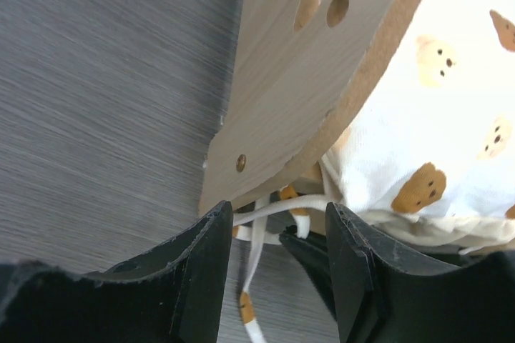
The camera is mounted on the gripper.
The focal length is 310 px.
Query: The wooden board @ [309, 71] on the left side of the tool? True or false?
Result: false
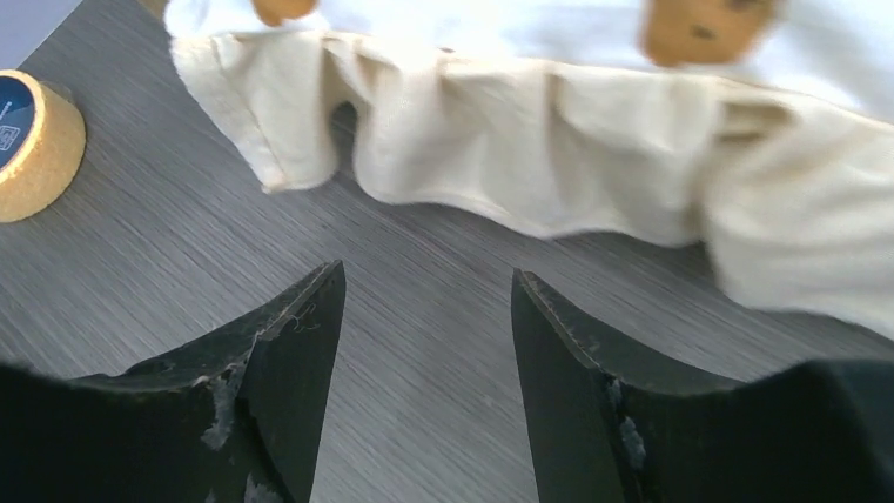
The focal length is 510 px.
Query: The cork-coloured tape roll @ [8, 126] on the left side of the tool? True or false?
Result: true
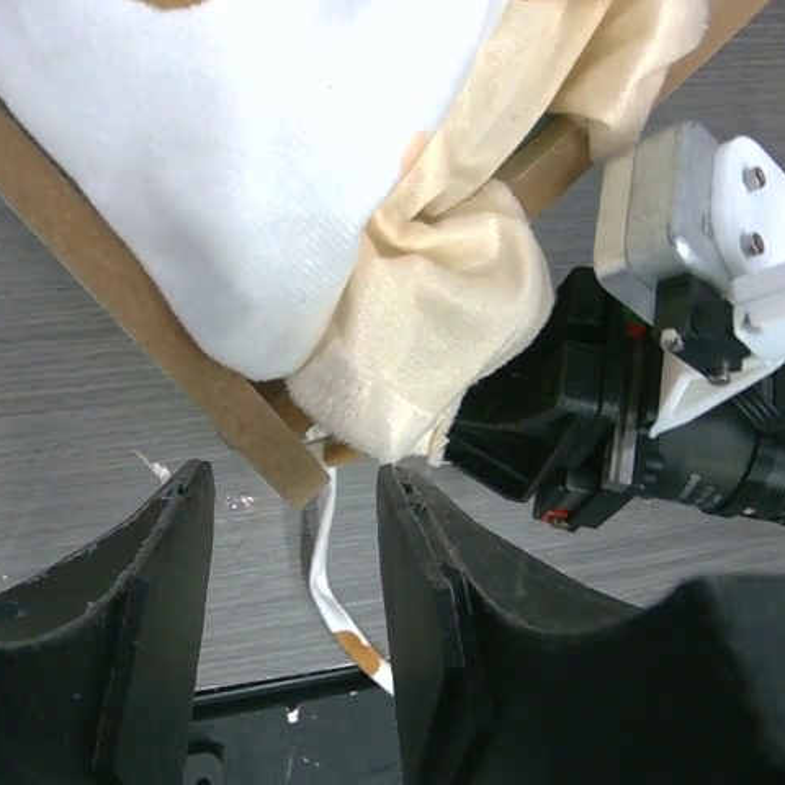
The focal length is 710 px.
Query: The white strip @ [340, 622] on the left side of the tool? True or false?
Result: false
